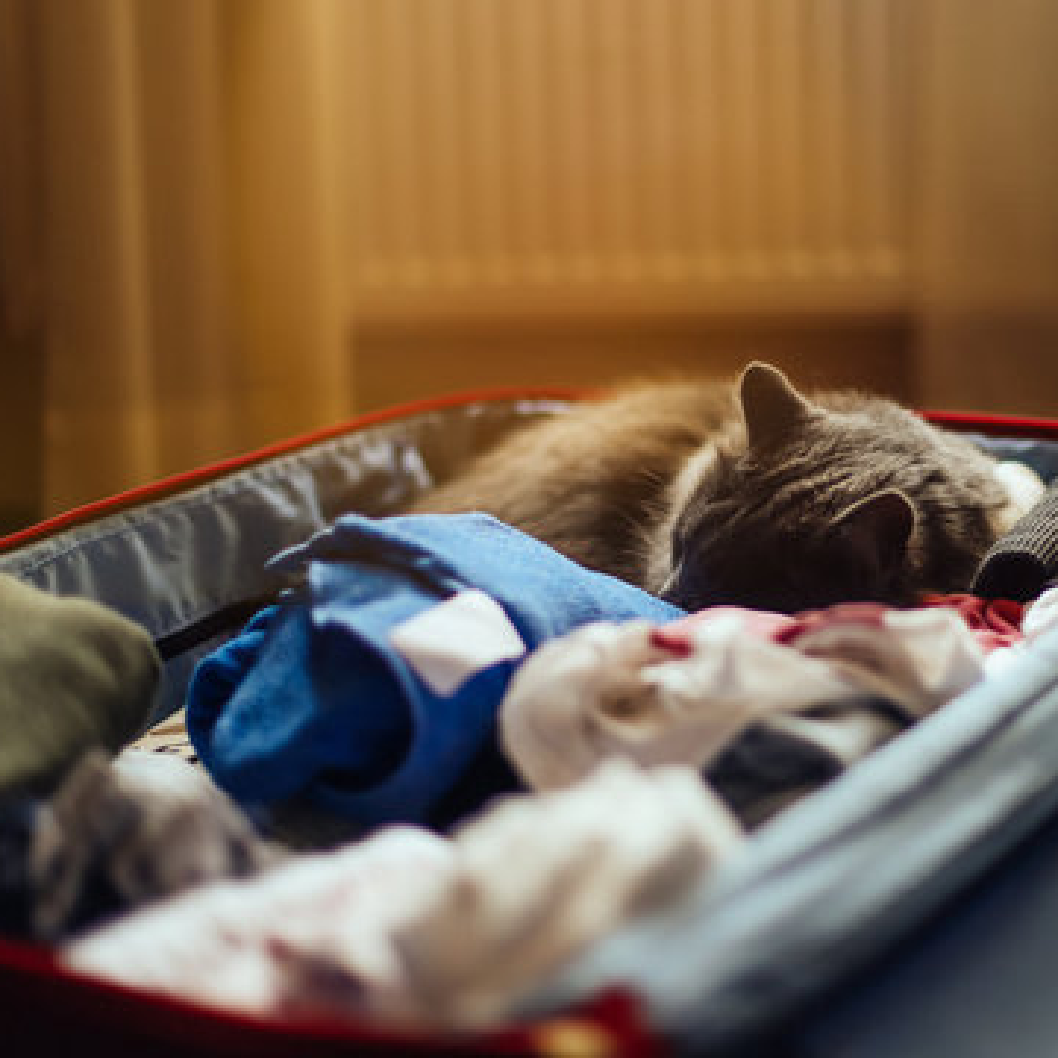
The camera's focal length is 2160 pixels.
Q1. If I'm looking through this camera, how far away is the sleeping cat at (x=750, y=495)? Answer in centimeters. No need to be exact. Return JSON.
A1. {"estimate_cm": 115}

